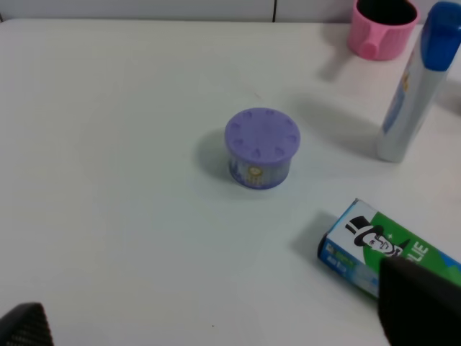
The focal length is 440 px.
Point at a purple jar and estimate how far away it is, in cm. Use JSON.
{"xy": [261, 136], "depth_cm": 44.8}
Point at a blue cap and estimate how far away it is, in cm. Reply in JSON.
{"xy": [441, 36], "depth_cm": 36.7}
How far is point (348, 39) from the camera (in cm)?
65.4
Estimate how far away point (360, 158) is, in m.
0.505
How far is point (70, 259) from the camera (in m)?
0.424
